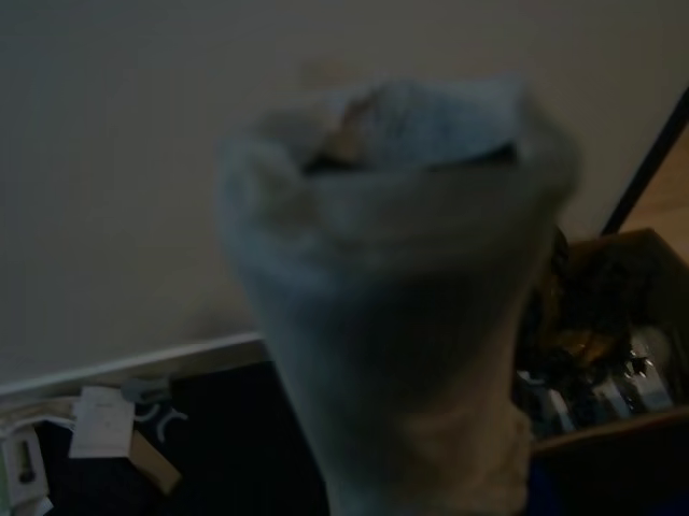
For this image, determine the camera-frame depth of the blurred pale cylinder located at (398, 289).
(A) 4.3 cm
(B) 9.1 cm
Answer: (B)
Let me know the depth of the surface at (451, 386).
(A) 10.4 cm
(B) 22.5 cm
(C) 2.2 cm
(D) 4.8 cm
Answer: (A)
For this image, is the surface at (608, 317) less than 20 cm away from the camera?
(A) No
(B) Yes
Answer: (A)
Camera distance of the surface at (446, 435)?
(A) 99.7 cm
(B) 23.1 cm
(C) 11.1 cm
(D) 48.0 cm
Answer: (C)
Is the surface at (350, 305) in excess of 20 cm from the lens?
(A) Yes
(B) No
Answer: (B)
